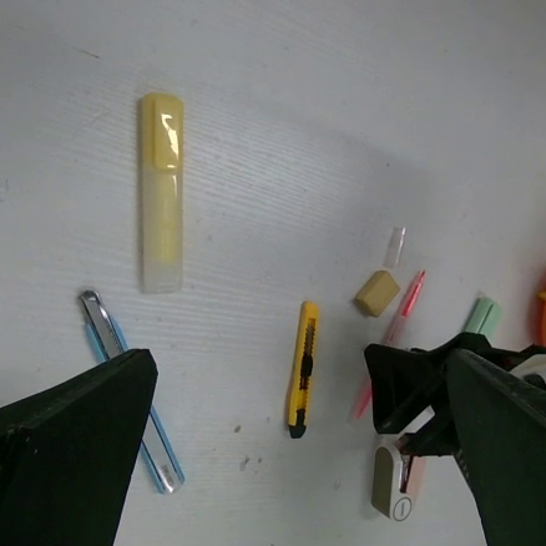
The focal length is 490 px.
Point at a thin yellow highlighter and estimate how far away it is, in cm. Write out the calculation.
Position in the image: (161, 109)
Opposite edges: (161, 94), (161, 292)
Size in pixels = 292 - 94 = 198 px
Real size ~ 11.8 cm
Distance from the camera = focal length * real size / size in pixels = 490 * 11.8 / 198 = 29.2 cm
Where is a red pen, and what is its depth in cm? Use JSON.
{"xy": [392, 337], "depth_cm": 40.9}
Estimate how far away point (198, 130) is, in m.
0.310
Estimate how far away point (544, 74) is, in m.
0.476
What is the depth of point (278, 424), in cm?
36.7
